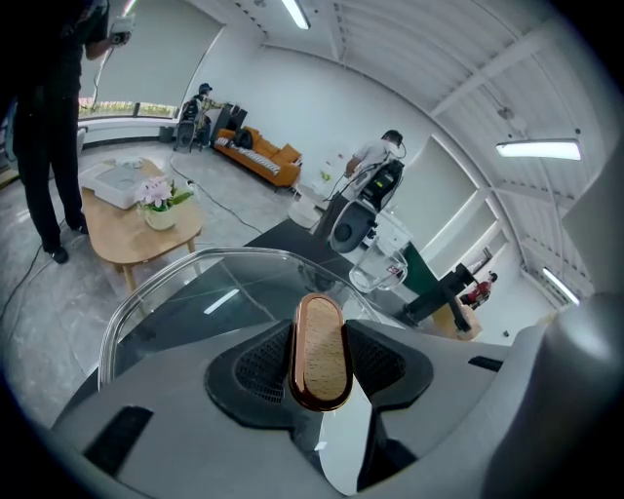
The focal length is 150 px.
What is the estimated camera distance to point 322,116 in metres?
2.184

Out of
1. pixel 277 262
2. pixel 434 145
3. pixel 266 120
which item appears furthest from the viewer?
pixel 266 120

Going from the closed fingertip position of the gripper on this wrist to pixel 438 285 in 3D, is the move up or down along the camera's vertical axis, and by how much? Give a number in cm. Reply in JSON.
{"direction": "down", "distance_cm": 3.4}

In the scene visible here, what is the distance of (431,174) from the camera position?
7.352ft

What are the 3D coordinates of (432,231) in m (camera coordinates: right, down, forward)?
(2.487, -0.351, 2.731)

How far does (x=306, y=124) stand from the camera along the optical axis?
229.9 cm

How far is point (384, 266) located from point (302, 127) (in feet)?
10.256

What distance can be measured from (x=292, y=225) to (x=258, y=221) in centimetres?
139.1

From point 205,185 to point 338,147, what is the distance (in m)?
2.133

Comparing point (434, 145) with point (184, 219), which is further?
point (434, 145)

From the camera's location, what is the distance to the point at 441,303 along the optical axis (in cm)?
27.6

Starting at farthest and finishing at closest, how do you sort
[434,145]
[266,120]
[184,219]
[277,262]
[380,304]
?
1. [266,120]
2. [434,145]
3. [184,219]
4. [380,304]
5. [277,262]

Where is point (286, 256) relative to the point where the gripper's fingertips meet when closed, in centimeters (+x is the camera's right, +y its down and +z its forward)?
(-6.1, -3.8, 14.2)

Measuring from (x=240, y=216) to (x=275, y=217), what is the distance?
0.467 meters

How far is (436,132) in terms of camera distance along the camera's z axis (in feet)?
6.027

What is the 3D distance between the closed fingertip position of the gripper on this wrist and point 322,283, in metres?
0.154

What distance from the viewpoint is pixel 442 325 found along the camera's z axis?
6.705 ft

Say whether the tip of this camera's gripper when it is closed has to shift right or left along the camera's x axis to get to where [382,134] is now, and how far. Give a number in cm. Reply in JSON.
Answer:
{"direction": "right", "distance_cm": 114.9}

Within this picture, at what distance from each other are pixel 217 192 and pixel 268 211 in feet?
2.197

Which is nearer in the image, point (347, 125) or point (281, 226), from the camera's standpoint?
point (281, 226)

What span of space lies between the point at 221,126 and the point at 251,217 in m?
2.440

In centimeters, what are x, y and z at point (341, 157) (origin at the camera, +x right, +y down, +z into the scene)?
(42.1, -154.5, 229.4)

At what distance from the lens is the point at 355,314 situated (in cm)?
25.5

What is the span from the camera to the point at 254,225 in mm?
1496

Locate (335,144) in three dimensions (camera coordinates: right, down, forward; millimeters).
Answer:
(343, -1878, 2380)

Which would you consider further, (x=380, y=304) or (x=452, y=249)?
(x=452, y=249)

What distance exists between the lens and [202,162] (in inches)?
71.71
